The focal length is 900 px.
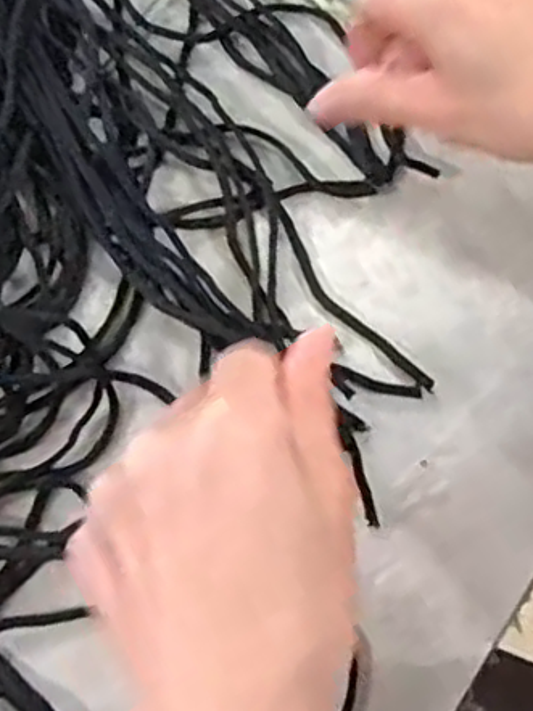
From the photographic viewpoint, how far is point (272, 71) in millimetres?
382

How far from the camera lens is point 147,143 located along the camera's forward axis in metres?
0.375

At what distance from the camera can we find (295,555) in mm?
237

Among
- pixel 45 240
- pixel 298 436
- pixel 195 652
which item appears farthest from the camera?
pixel 45 240

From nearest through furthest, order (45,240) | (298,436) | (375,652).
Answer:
(298,436) → (375,652) → (45,240)

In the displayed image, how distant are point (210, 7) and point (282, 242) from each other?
115 millimetres

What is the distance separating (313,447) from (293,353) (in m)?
0.035

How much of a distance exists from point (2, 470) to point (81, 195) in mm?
114

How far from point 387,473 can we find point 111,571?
0.124 metres

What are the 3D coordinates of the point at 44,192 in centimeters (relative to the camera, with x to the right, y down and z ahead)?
(-9.3, -6.9, 37.6)

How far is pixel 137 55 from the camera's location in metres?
0.384

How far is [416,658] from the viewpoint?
0.326 meters

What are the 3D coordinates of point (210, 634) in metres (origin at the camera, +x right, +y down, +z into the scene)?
(-0.013, 0.068, 0.233)

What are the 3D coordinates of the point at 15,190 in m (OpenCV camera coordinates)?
(-0.105, -0.070, 0.378)

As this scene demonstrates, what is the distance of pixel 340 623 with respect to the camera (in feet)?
0.791

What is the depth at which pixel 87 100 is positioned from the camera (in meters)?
0.378

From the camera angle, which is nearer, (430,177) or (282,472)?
(282,472)

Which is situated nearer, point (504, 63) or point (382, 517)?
point (504, 63)

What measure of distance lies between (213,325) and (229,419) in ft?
0.345

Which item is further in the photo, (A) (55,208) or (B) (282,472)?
(A) (55,208)

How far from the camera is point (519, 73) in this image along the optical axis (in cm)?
26.9

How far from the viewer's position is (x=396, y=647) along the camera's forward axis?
0.328 meters

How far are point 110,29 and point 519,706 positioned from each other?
0.440 m
